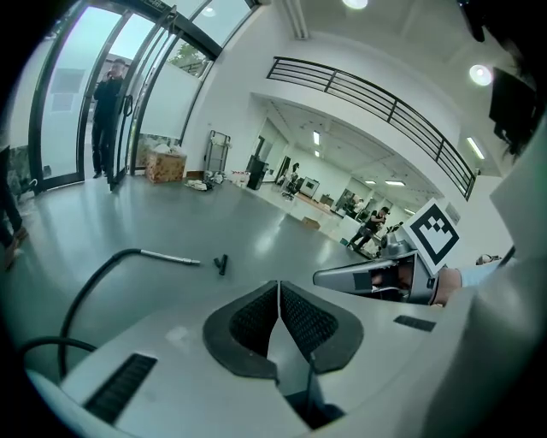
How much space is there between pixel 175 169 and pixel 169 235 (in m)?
1.534

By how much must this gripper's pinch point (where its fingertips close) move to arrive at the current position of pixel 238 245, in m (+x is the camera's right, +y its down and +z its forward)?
(-0.445, 0.243, 1.273)

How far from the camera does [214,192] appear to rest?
7.704 ft

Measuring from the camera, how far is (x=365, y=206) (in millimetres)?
6309

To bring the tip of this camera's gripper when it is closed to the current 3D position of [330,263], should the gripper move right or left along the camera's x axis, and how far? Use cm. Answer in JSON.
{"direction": "right", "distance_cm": 78.9}

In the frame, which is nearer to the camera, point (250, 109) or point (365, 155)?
point (250, 109)

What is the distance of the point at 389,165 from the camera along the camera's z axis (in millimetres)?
3128

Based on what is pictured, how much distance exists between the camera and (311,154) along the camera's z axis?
245.01 inches

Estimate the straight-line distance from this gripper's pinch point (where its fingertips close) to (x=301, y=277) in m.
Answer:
1.383

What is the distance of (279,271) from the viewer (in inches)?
50.67

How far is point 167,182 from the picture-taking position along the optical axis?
1.785 metres

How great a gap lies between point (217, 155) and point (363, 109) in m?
3.325

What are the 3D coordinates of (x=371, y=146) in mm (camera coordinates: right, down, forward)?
(2563, -1979, 2866)

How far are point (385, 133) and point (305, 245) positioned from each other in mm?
2756

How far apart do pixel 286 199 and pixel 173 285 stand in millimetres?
5111

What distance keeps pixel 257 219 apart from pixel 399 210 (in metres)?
7.759

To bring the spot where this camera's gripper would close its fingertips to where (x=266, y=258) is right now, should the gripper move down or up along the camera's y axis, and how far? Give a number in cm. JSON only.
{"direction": "down", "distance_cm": 39.2}

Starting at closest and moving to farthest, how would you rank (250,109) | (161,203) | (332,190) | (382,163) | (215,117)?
1. (161,203)
2. (215,117)
3. (250,109)
4. (382,163)
5. (332,190)

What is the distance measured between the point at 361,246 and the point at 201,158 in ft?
13.980

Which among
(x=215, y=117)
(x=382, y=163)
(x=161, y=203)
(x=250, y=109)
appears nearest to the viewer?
(x=161, y=203)

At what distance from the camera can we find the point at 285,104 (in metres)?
3.026

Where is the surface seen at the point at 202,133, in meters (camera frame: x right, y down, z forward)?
(-1.516, -1.699, 2.124)

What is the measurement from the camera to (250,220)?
2.010 meters

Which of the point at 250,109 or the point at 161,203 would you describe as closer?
the point at 161,203

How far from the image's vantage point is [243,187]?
343.0cm

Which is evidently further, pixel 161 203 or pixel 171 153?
pixel 171 153

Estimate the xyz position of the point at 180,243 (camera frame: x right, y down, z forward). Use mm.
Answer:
(-896, 231, 1016)
